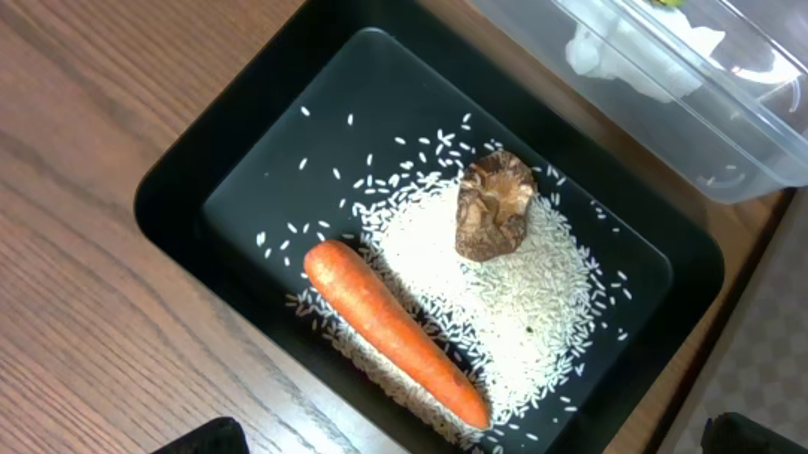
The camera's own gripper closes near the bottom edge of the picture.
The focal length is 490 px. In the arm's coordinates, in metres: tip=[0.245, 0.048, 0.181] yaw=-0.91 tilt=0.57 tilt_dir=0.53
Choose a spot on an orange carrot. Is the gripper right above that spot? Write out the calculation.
Orange carrot: at (392, 332)
Spot straight below the gripper: (449, 363)
Gap right in the image ≈ -0.031 m
Gap up in the image ≈ 0.017 m
Image right, in the arm's axes = (cos(yaw), sin(yaw)) = (cos(-0.91), sin(-0.91)) = (0.614, -0.790)
Image up, in the arm's axes = (-sin(yaw), cos(yaw)) = (0.790, 0.614)
Move = gap right · image right + gap up · image up = -0.031 · (0.614, -0.790) + 0.017 · (0.790, 0.614) = (-0.006, 0.035) m
New position = tip + move = (0.245, 0.048) + (-0.006, 0.035) = (0.239, 0.083) m
Length of the move = √((-0.006)² + 0.035²) = 0.036 m
Lined up (within 0.02 m)? 0.036 ≥ 0.02, so no
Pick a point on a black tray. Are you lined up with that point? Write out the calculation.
Black tray: at (221, 166)
Spot straight below the gripper: (449, 363)
Gap right in the image ≈ -0.133 m
Gap up in the image ≈ 0.111 m
Image right, in the arm's axes = (cos(yaw), sin(yaw)) = (cos(-0.91), sin(-0.91)) = (0.614, -0.790)
Image up, in the arm's axes = (-sin(yaw), cos(yaw)) = (0.790, 0.614)
Move = gap right · image right + gap up · image up = -0.133 · (0.614, -0.790) + 0.111 · (0.790, 0.614) = (0.006, 0.173) m
New position = tip + move = (0.245, 0.048) + (0.006, 0.173) = (0.251, 0.221) m
Length of the move = √(0.006² + 0.173²) = 0.173 m
Lined up (within 0.02 m)? 0.173 ≥ 0.02, so no
